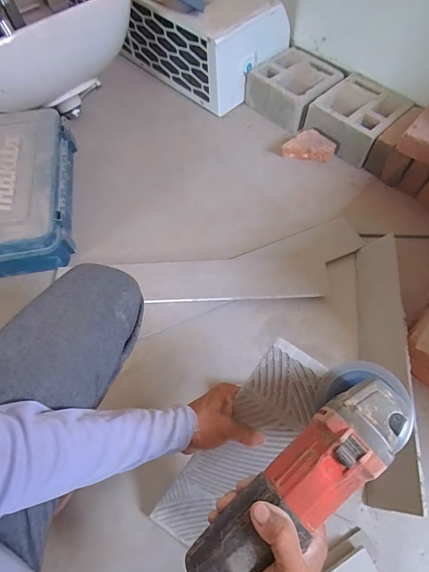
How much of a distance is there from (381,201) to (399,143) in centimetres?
13.7

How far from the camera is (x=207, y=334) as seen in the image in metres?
0.715

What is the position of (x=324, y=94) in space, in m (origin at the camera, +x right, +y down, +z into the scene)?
(0.300, -0.521, 0.932)

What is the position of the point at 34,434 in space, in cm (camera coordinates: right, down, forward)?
(-16.6, 13.6, 31.4)

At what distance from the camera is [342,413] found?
307 millimetres

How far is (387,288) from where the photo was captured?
25.10 inches

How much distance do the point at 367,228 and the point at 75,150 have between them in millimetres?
790

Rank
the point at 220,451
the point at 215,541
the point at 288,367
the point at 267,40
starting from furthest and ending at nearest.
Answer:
the point at 267,40 > the point at 220,451 > the point at 288,367 > the point at 215,541

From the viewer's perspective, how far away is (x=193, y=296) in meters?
0.733

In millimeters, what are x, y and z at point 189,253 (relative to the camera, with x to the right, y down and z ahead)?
(-61, -78, 826)

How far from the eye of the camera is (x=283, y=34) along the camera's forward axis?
100.8cm

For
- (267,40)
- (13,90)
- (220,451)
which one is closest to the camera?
(220,451)

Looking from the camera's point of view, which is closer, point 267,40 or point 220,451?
point 220,451

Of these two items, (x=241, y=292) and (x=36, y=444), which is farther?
(x=241, y=292)

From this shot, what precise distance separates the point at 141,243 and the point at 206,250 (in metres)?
0.159

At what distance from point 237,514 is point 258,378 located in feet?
0.489

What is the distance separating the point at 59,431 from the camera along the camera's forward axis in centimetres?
33.4

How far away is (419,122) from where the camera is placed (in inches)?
30.27

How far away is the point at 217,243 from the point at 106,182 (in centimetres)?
37.4

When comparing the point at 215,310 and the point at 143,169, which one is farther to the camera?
the point at 143,169

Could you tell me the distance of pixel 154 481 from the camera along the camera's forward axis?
0.575 m

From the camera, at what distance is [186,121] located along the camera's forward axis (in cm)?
100.8

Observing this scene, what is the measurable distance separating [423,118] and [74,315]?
85.2cm
